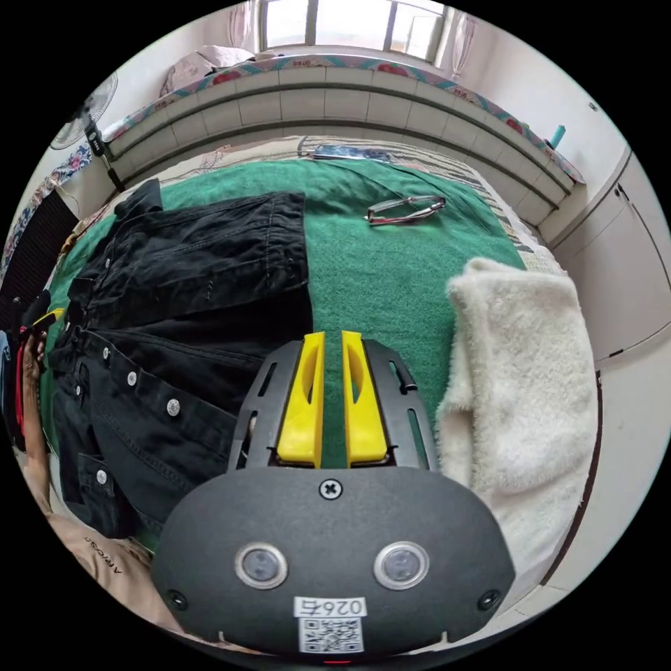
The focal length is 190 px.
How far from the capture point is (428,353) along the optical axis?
210mm

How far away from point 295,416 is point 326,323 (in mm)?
152

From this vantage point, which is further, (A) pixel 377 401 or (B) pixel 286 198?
(B) pixel 286 198

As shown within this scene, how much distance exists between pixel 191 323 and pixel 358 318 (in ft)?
0.650

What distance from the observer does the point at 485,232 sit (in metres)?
0.283

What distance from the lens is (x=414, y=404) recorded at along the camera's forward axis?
0.073 meters

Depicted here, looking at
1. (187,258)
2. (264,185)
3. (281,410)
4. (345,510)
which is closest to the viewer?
(345,510)

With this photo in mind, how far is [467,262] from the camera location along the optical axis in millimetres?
234

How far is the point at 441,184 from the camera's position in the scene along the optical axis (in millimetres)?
301

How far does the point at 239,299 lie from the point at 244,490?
0.636 ft

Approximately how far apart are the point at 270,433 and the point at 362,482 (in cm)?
3.6

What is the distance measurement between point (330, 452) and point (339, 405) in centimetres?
5.0

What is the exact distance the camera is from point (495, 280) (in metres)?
0.184

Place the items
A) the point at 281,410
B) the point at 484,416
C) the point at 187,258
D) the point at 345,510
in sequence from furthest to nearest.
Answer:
the point at 187,258, the point at 484,416, the point at 281,410, the point at 345,510

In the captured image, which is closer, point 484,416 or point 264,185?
point 484,416

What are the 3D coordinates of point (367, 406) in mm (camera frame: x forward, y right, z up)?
(75, 12, -28)

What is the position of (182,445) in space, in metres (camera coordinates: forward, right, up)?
(0.149, -0.163, -0.114)

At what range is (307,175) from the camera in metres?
0.287

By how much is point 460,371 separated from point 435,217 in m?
0.279

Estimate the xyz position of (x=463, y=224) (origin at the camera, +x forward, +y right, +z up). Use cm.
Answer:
(28.9, 24.0, 21.5)

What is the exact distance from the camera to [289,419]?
6.9cm

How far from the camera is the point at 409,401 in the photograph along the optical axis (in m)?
0.074

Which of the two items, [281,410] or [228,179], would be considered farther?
[228,179]
